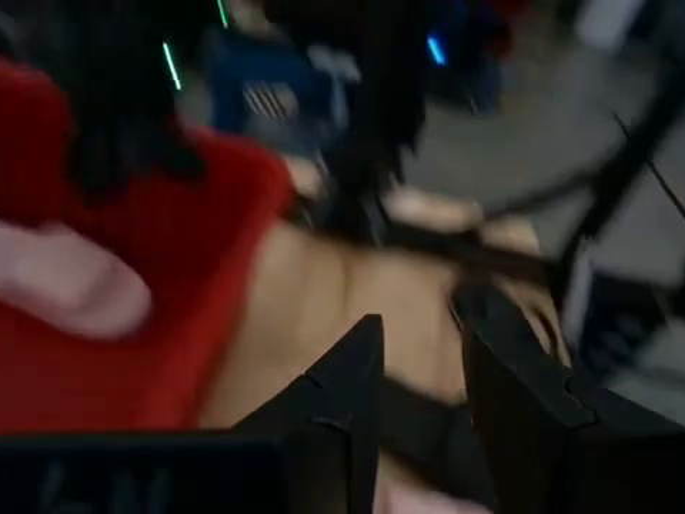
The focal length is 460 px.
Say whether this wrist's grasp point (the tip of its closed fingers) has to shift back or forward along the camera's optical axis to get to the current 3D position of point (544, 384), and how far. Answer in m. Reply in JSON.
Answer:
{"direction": "back", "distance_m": 0.040}

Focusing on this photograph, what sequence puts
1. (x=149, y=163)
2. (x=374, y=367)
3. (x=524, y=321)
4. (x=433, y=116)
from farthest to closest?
(x=433, y=116), (x=524, y=321), (x=149, y=163), (x=374, y=367)

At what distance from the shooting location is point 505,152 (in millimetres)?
3276

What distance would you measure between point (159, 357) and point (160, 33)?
1.032 ft

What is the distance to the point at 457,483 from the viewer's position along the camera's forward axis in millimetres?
442

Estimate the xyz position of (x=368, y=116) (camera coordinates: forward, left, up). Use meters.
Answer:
(0.641, -0.038, 0.195)

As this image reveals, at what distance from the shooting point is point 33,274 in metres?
0.486

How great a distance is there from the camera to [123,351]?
498 millimetres

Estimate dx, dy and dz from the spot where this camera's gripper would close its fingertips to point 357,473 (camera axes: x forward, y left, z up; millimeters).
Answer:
(-41, 18, -11)

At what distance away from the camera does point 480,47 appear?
12.753ft

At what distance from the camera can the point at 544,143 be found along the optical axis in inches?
139.22

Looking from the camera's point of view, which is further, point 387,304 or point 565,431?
point 387,304

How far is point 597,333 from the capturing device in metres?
0.783

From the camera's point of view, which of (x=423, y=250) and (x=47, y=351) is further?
(x=423, y=250)

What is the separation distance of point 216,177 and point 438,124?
3.128m

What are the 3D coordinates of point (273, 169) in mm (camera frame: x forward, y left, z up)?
(493, 71, 92)

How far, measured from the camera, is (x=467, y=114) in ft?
11.991

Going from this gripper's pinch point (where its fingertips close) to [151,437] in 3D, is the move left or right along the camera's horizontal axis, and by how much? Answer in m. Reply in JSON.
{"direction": "left", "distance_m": 0.034}

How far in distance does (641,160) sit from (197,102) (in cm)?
261.8

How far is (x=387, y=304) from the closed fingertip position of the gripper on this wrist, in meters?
0.560

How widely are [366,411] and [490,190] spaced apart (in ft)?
9.518

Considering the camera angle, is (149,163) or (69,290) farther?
(69,290)

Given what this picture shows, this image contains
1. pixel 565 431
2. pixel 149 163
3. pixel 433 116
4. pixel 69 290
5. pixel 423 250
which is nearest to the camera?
pixel 565 431

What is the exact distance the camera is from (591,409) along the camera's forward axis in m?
0.060

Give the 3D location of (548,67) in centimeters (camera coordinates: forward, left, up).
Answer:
(489.1, -226.8, 208.1)

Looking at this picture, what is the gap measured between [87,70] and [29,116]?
21.1 cm

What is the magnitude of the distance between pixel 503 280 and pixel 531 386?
0.728 meters
